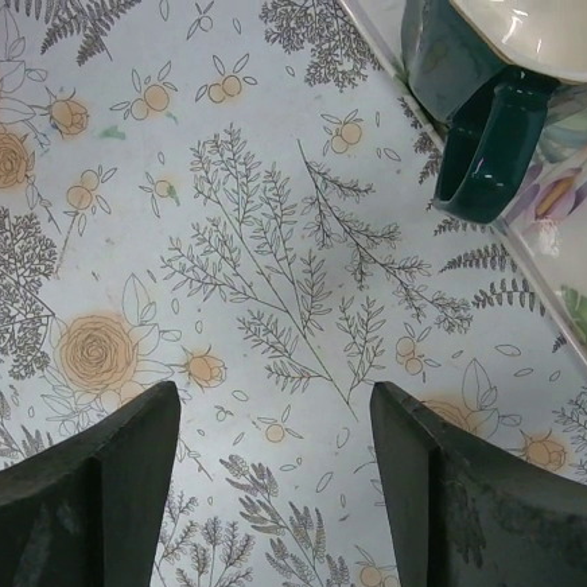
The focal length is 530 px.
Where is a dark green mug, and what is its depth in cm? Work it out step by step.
Location: (494, 107)
Edge pixels: (469, 220), (520, 67)
Size in the image = √((520 − 469)² + (220 − 67)²) = 161 px
Physical size ≈ 4.3 cm
Depth = focal length × physical size / size in the image = 530 × 4.3 / 161 = 14.2 cm
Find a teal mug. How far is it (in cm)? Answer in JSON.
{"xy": [497, 70], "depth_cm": 14.4}
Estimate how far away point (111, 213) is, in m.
0.259
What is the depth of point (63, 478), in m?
0.079
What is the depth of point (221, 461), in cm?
26.7
